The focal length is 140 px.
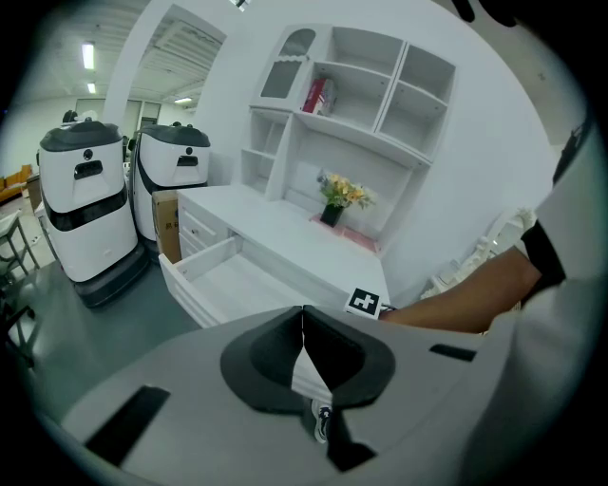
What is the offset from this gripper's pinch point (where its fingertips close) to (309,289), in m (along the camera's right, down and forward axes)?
(0.014, 0.121, 0.374)

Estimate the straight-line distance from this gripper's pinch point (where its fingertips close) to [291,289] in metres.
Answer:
0.417

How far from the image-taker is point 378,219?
2.798ft

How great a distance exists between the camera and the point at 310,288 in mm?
475

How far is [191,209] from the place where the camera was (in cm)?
54.9

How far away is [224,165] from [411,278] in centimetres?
180.6

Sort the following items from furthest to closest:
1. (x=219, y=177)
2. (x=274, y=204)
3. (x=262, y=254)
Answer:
(x=219, y=177) > (x=274, y=204) > (x=262, y=254)

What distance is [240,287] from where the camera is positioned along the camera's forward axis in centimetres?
43.1

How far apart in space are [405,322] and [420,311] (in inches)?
1.31

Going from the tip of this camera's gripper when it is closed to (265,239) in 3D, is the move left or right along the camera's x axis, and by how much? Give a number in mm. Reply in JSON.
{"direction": "left", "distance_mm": 136}

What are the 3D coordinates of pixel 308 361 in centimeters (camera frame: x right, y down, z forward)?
(1.4, 31.8, 30.9)

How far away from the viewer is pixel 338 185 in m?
0.619

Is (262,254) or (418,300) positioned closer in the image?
(262,254)

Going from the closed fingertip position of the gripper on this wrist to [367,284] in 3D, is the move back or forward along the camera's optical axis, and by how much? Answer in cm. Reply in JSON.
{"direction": "forward", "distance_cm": 36.3}

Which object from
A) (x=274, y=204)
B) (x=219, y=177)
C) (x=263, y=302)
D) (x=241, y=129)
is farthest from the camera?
(x=219, y=177)

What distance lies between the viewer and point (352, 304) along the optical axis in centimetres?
24.9

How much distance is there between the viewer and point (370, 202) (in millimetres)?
609

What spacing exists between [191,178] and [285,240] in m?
0.997

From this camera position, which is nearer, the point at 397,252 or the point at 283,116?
the point at 283,116

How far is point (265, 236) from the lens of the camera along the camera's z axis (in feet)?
1.641

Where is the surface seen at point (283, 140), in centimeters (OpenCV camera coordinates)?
(-10.2, -53.1, 66.6)

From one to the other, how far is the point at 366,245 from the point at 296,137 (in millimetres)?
753

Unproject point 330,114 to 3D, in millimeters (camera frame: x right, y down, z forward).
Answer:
(171, -787, 717)

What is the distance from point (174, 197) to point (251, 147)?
22.42 inches

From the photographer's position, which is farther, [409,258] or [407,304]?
[407,304]

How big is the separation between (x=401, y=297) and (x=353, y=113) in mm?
1354

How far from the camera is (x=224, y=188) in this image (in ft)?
2.563
